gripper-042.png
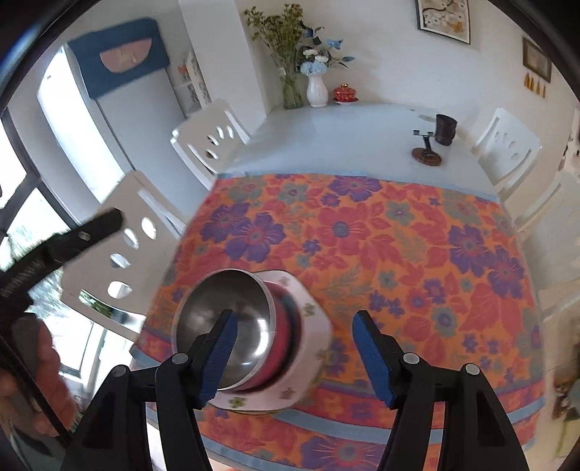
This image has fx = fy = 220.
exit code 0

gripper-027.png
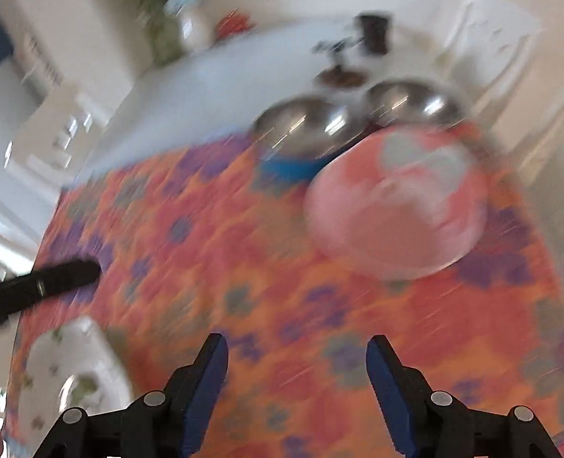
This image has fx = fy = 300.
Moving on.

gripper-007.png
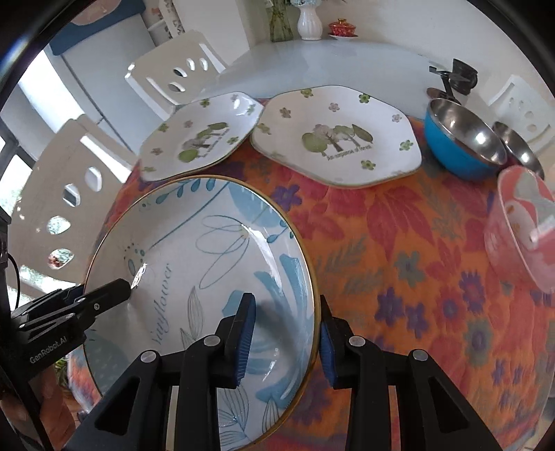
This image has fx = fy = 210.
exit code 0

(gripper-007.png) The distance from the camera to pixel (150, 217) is 16 cm.
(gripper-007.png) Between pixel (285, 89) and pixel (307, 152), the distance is 21 cm.
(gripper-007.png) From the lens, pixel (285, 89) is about 32 cm away.
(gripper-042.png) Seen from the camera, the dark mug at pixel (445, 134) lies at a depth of 51 cm.
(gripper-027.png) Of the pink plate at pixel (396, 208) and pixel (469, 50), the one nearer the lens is the pink plate at pixel (396, 208).
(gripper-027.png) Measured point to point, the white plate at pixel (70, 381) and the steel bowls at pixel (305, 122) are 40 cm apart.
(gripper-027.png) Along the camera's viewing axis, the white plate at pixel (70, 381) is 23 cm out.
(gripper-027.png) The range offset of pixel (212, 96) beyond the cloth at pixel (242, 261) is 27 cm.
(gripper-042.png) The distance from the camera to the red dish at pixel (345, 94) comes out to 75 cm.
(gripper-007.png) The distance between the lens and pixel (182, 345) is 13 cm.
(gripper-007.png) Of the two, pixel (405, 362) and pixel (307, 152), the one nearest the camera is pixel (405, 362).
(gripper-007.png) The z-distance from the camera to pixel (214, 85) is 40 cm.
